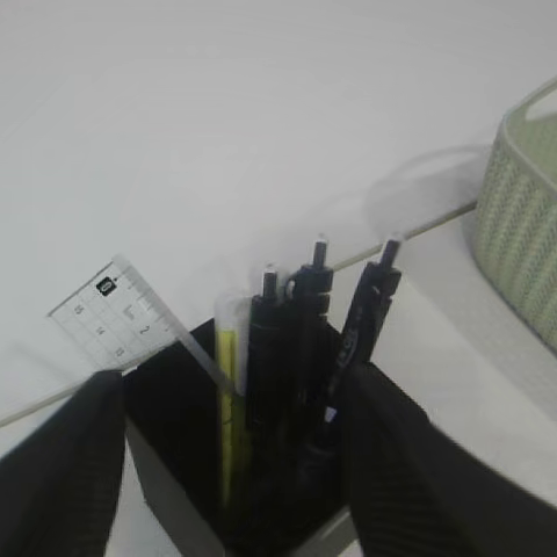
### Euclidean distance, fingertips → the basket at 533,243?
[1] 4.2 inches [2] 40.4 inches [3] 19.1 inches [4] 9.0 inches
[4] 9.0 inches

